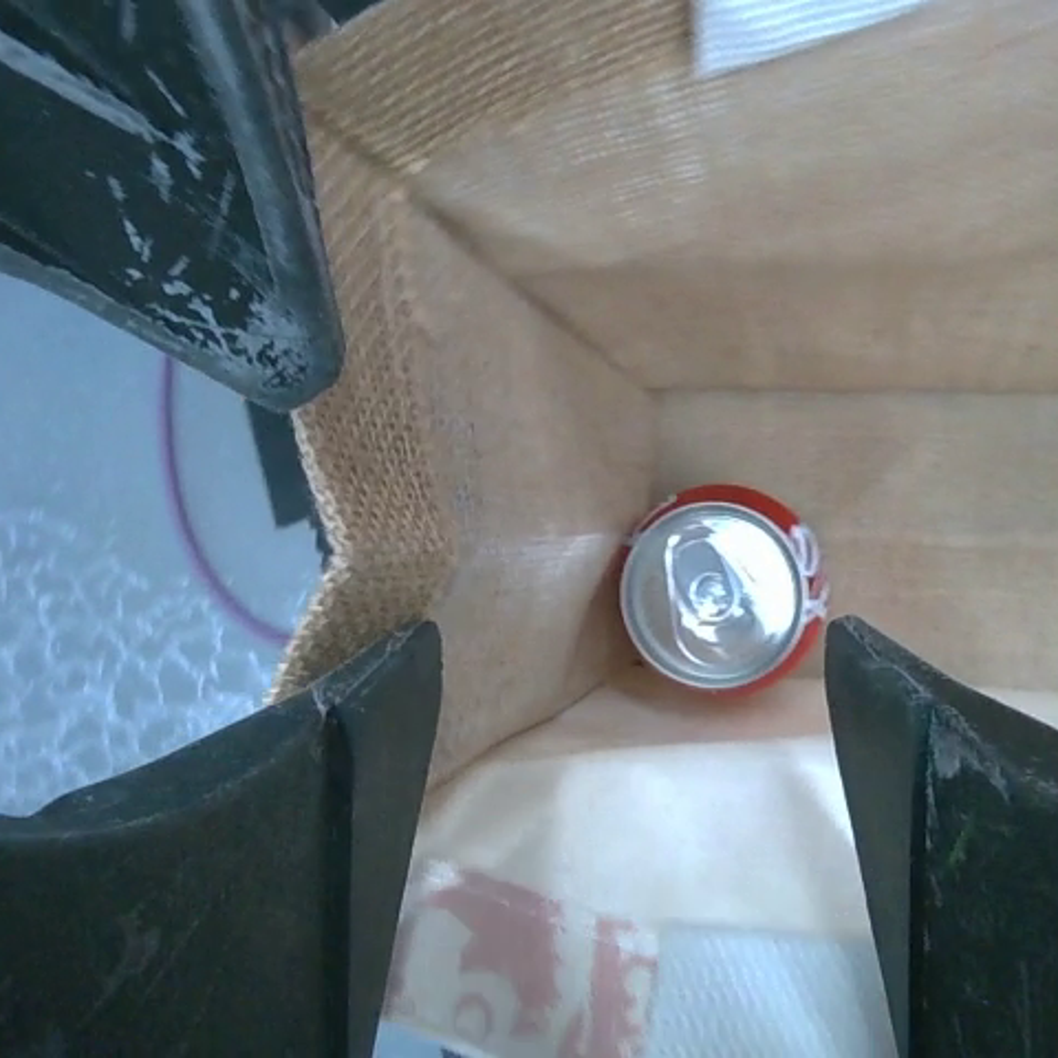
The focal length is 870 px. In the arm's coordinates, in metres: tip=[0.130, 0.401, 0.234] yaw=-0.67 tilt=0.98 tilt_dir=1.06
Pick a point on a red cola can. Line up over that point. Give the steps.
Red cola can: at (724, 589)
Where the gripper would land: (718, 617)
Error right in the image: about 0.002 m
Error up in the image: about 0.008 m
Image right, in the arm's axes = (cos(yaw), sin(yaw)) = (cos(-0.67), sin(-0.67)) = (0.784, -0.621)
Image up, in the arm's axes = (-sin(yaw), cos(yaw)) = (0.621, 0.784)
Move = error right * image right + error up * image up = 0.002 * (0.784, -0.621) + 0.008 * (0.621, 0.784) = (0.007, 0.005) m
New position = tip + move = (0.130, 0.401) + (0.007, 0.005) = (0.137, 0.406) m
Distance to move = sqrt(0.007^2 + 0.005^2) = 0.009 m
Lined up before moving (within 0.02 m)? 0.009 < 0.02, so yes
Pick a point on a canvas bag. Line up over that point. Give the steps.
Canvas bag: at (955, 276)
Where the gripper would land: (718, 617)
Error right in the image: about 0.069 m
Error up in the image: about 0.096 m
Image right, in the arm's axes = (cos(yaw), sin(yaw)) = (cos(-0.67), sin(-0.67)) = (0.784, -0.621)
Image up, in the arm's axes = (-sin(yaw), cos(yaw)) = (0.621, 0.784)
Move = error right * image right + error up * image up = 0.069 * (0.784, -0.621) + 0.096 * (0.621, 0.784) = (0.114, 0.032) m
New position = tip + move = (0.130, 0.401) + (0.114, 0.032) = (0.244, 0.433) m
Distance to move = sqrt(0.114^2 + 0.032^2) = 0.118 m
Lined up before moving (within 0.02 m)? 0.118 >= 0.02, so no
